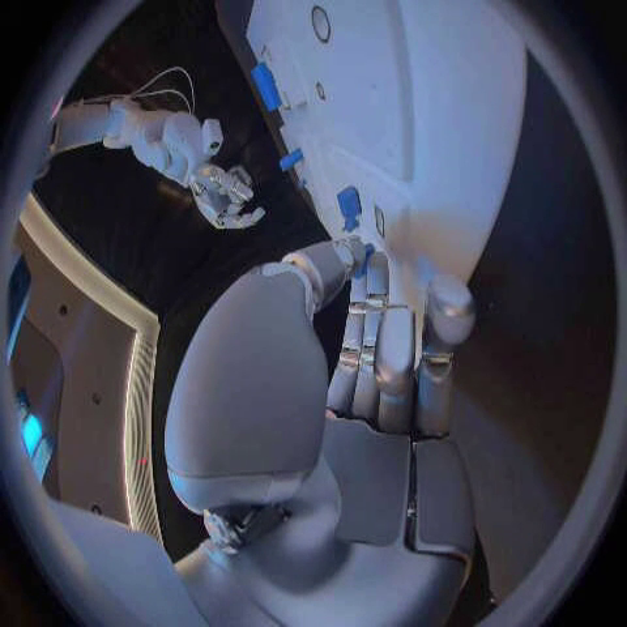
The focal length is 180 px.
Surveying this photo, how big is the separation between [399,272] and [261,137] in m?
0.648

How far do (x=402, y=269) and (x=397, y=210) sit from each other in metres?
0.047

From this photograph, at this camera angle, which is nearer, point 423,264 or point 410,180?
point 410,180

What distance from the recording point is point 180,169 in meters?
0.234

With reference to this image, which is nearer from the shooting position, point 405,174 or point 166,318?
point 405,174

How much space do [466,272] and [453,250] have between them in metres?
0.012

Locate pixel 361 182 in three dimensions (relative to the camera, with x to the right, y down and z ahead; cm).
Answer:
(3.7, -8.7, 12.8)

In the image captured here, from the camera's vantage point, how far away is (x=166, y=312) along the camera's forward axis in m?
1.002

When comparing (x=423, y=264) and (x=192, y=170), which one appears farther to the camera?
(x=192, y=170)

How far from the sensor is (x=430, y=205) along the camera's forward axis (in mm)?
78

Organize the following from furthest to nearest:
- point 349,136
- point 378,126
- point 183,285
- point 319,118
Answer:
point 183,285 → point 319,118 → point 349,136 → point 378,126

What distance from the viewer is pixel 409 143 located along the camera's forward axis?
0.213 feet

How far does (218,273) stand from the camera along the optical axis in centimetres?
92.0

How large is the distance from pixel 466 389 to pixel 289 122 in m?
0.343

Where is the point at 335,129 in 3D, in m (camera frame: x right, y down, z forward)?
(0.016, -0.121, 0.115)

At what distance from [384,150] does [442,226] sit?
0.154 feet

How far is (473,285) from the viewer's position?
0.236ft

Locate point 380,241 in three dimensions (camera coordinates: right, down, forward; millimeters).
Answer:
(59, -54, 150)

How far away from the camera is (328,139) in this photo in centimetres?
13.6

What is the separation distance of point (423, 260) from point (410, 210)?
2.9 centimetres

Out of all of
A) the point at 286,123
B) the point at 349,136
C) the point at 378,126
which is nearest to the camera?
the point at 378,126

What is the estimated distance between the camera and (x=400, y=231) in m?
0.116

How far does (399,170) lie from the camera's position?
79mm
